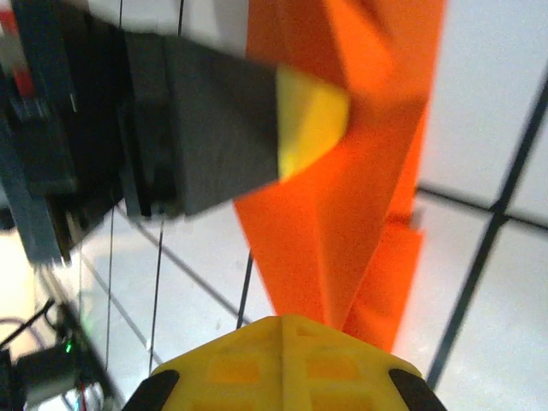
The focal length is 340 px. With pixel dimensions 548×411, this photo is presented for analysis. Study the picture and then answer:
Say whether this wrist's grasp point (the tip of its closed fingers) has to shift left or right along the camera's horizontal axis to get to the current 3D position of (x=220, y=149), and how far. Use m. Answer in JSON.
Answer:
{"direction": "left", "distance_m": 0.019}

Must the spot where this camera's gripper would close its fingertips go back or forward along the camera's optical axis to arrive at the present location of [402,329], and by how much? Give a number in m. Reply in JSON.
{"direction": "forward", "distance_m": 0.031}

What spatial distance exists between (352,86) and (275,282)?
0.10 m

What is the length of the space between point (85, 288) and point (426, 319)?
0.42 meters

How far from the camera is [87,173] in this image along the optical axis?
8.8 centimetres

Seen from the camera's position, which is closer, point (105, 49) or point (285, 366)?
point (285, 366)

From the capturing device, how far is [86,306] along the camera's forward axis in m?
0.42

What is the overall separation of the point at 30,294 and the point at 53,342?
0.766ft

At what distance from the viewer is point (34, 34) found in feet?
0.24

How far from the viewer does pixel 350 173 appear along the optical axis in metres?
0.13

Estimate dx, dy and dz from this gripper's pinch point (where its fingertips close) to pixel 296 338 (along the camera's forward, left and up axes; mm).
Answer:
(-18, -3, 5)

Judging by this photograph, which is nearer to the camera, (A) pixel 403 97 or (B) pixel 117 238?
(A) pixel 403 97

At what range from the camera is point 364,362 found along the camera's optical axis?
65mm

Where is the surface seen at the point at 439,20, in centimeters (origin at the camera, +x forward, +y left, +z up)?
(10.5, -5.2, 5.9)

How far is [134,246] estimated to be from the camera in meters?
0.29

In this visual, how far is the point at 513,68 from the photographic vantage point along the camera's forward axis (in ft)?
0.31

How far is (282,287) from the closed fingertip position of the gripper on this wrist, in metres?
0.07

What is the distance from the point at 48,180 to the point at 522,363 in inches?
5.51

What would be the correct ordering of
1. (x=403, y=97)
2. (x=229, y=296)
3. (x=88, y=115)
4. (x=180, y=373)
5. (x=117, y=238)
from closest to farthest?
(x=180, y=373)
(x=88, y=115)
(x=403, y=97)
(x=229, y=296)
(x=117, y=238)

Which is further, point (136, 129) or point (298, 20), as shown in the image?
point (298, 20)

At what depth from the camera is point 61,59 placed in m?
0.08

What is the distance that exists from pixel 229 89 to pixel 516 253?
0.10 metres

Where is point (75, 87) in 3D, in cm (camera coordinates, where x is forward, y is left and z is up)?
(7.9, 4.7, 2.9)

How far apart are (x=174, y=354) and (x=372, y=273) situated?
0.632 feet

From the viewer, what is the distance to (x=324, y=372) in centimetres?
7.2

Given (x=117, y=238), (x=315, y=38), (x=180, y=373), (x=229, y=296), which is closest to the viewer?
(x=180, y=373)

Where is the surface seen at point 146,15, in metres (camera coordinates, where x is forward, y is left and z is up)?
(0.244, 0.092, 0.141)
